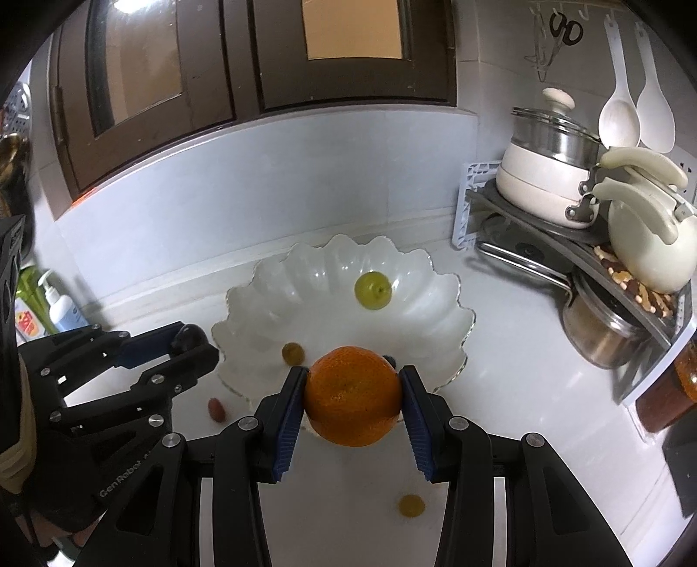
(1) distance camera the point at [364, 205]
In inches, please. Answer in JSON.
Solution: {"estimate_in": 16.7}
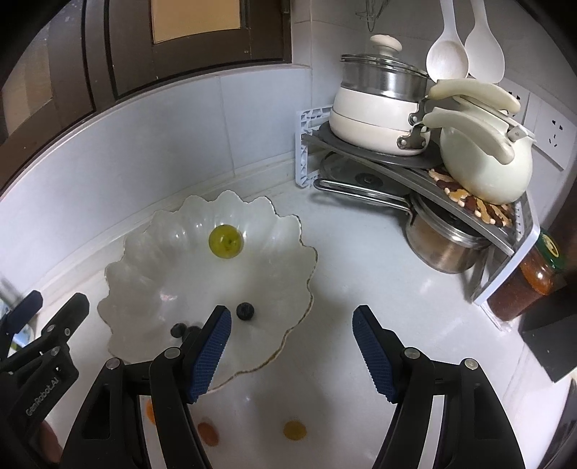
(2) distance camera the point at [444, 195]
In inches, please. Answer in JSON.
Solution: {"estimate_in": 9.0}
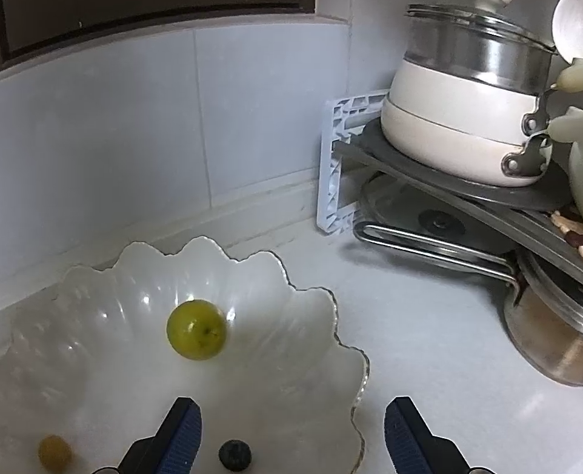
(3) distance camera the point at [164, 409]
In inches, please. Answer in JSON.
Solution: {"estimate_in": 9.9}
